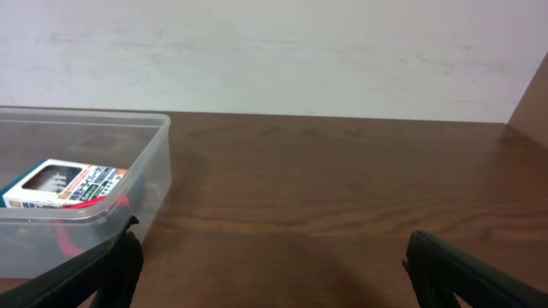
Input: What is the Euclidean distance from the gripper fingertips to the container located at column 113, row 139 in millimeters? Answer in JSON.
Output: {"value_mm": 350}
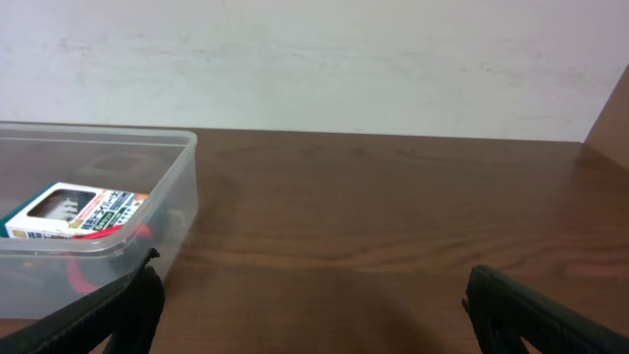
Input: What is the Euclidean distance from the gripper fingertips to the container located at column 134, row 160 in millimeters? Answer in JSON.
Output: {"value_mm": 348}
